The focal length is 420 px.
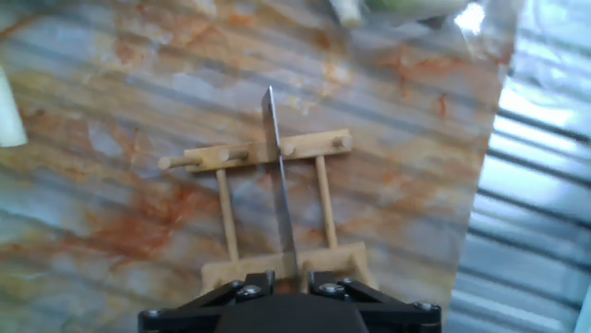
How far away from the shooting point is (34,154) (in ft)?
1.297

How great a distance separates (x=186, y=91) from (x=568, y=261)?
1.298 ft

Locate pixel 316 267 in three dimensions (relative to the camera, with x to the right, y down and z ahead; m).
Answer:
(0.017, 0.096, 0.383)

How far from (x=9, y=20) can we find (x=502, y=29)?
461mm

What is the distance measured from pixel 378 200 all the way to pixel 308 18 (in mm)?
182

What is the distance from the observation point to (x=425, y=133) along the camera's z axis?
15.46 inches

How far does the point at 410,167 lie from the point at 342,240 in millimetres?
94

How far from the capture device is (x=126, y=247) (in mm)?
398

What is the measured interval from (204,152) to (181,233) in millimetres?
82

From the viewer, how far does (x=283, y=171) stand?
0.387 metres

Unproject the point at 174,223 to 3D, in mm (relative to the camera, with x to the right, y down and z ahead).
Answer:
(-118, 58, 397)

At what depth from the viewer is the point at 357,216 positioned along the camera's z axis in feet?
1.298

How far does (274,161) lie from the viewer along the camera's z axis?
386mm

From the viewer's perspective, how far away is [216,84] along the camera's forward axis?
15.44 inches

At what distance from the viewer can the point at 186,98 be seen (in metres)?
0.393

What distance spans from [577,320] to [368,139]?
26.4 cm

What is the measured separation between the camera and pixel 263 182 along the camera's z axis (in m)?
0.395

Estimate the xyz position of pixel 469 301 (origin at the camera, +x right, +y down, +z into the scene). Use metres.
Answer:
(0.163, 0.132, 0.399)
